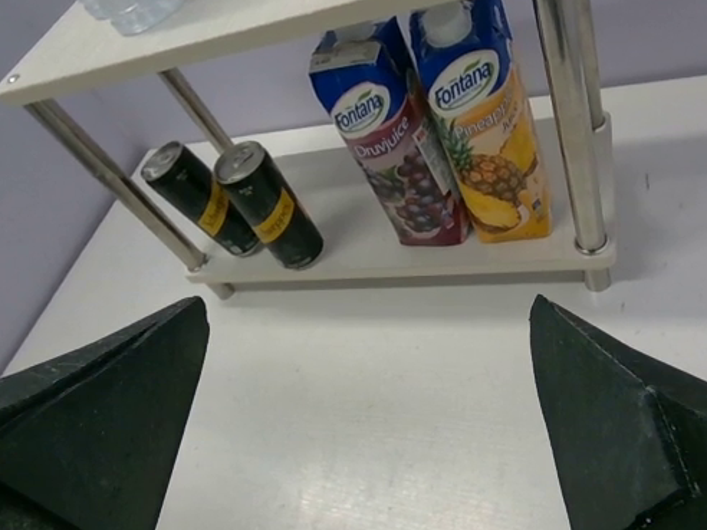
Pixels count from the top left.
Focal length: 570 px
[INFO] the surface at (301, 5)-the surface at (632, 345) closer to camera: the surface at (301, 5)
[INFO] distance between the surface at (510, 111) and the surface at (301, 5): 6.7 inches
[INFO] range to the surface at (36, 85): 19.0 inches
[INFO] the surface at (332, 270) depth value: 24.2 inches
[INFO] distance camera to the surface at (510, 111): 16.5 inches
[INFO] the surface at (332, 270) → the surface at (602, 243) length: 10.8 inches
